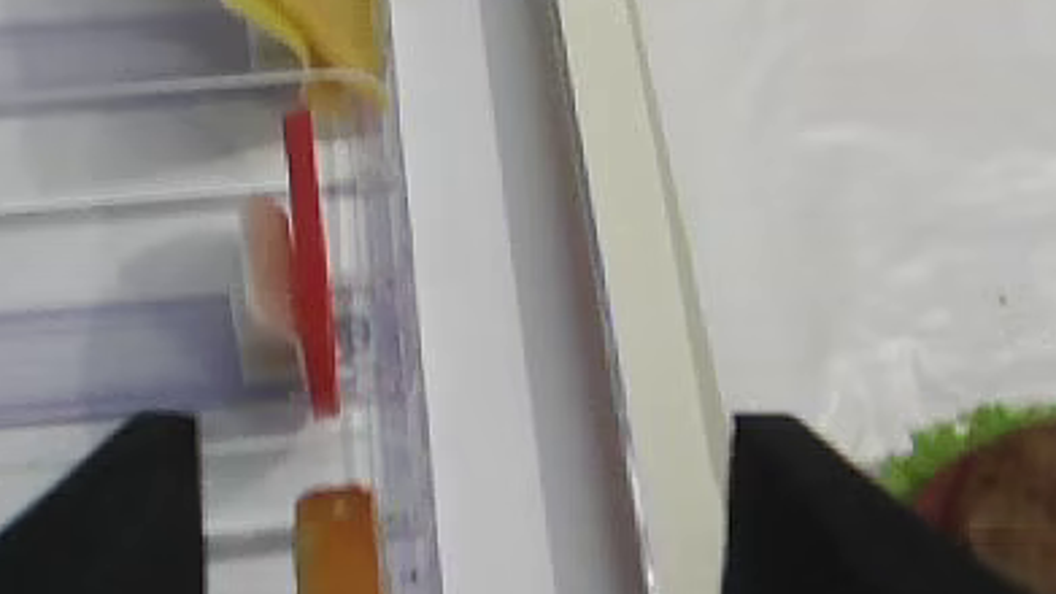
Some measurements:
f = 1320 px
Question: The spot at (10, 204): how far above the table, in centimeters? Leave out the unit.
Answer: 0.0

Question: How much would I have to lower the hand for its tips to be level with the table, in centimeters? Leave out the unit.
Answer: 25.1

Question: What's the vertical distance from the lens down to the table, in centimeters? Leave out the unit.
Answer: 37.0

